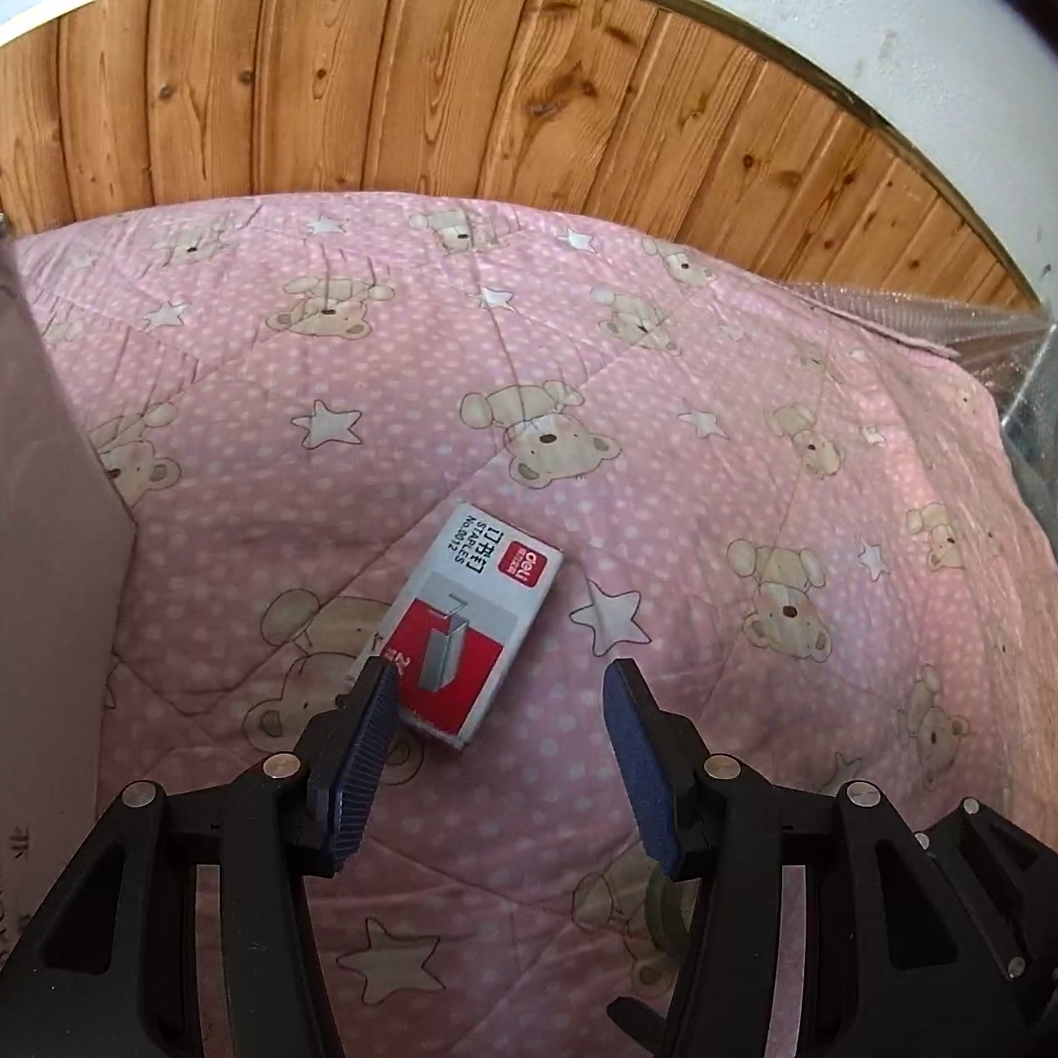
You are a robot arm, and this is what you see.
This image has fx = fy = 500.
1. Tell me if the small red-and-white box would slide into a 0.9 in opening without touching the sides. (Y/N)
N
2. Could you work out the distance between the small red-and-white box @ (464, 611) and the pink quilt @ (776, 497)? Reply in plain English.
The distance from the small red-and-white box @ (464, 611) to the pink quilt @ (776, 497) is 6.9 in.
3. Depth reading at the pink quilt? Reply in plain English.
The pink quilt lies at roughly 8.8 in from the camera.
